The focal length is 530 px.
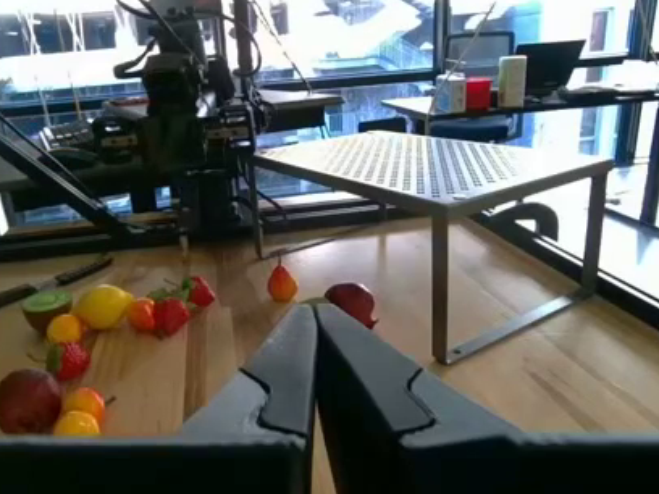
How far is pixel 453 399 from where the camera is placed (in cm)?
6.8

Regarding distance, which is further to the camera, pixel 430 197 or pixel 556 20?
pixel 556 20

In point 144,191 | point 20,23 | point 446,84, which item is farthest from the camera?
point 20,23

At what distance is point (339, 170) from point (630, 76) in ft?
9.46

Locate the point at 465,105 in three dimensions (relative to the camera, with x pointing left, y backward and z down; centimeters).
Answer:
(-59.1, -236.5, -62.3)

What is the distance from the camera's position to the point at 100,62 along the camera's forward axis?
10.804 feet

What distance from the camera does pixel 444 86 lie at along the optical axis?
7.747 ft

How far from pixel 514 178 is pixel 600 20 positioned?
4148 mm

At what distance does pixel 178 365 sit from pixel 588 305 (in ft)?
1.27

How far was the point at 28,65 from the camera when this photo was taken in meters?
3.21

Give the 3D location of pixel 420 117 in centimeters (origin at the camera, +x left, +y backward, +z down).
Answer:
(-41.7, -248.8, -60.8)

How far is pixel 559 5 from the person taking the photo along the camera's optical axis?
3.79m

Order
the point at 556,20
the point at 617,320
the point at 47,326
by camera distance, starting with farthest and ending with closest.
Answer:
the point at 556,20 > the point at 617,320 > the point at 47,326

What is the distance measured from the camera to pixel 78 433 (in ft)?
1.06

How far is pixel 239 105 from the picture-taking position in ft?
1.85

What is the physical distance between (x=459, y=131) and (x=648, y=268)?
3.567ft

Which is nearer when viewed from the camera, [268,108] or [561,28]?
[268,108]

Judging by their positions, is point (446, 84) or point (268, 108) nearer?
point (268, 108)

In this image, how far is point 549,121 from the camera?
12.448ft

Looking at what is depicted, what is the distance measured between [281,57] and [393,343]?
3414 mm

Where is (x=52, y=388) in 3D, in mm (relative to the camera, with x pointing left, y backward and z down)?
(198, -356, 101)

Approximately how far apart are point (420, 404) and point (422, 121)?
8.301 feet

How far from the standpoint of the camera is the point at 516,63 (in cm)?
234.7
